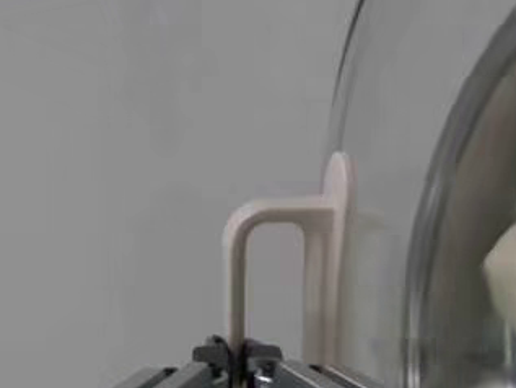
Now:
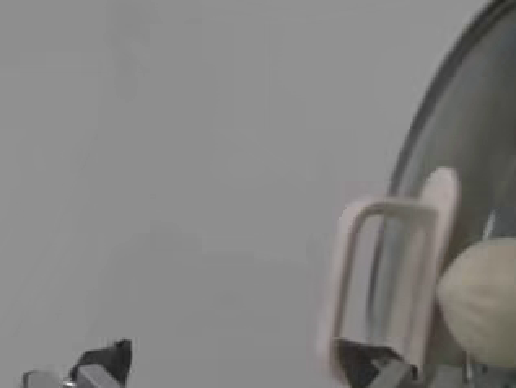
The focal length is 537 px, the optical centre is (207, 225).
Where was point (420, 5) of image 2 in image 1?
out of view
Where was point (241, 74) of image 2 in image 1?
[272, 25]
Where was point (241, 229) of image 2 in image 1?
[267, 189]
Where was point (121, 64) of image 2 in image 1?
[144, 12]
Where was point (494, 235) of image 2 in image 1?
out of view
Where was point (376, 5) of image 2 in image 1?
out of view
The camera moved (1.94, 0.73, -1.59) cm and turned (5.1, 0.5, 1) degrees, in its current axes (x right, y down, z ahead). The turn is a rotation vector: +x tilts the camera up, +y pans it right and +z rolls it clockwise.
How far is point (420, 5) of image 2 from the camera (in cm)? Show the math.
Same point in image 1: out of view, so can't triangulate
Estimated depth: about 53.1 cm
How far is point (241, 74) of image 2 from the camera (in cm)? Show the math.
Same point in image 1: (272, 25)
Lens distortion: small
With the camera's turn undone = (272, 25) rotated by (-5.1, -0.5, -1) degrees = (262, 77)
Parallax in x = 262 - 241 = 21 px
Pixels from centre = 262 - 207 = 55 px
Depth = (focal length * move right - pixels from centre * move ahead) / parallax = (537 * 1.94 - 55 * (-1.59)) / 21 = (1041.78 - (-87.45)) / 21 = 1129.23 / 21 = 53.8 cm
